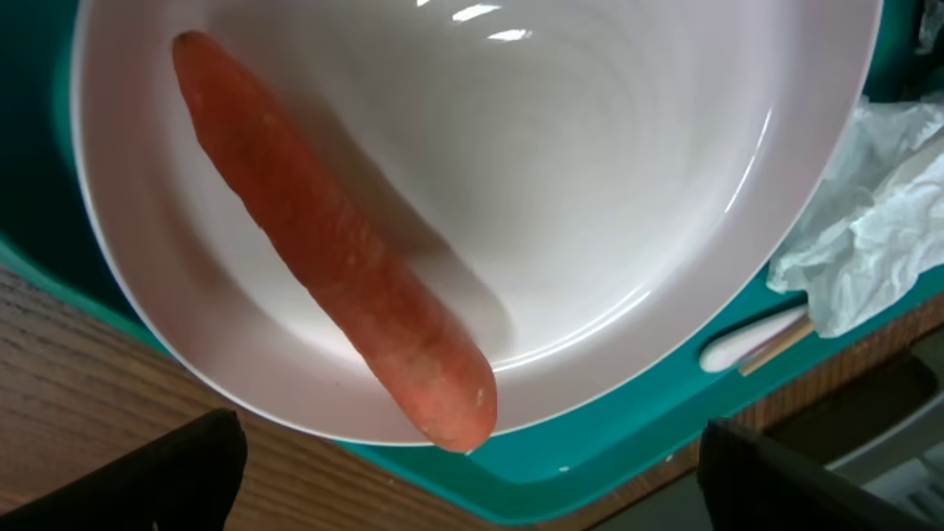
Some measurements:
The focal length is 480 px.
Does the extended centerline of the gripper come within 0.9 inches of the white bowl at [575, 145]? Return a boolean.
Answer:
False
Does the extended centerline of the gripper come within 2 inches of the teal serving tray at [549, 466]? Return a boolean.
Answer:
False
how far ahead of the gripper tips is the teal serving tray at [549, 466] along its axis
Answer:
Around 4.4 inches.
how far till the fingertips are even with the white bowl at [575, 145]
Answer:
Around 2.5 inches.
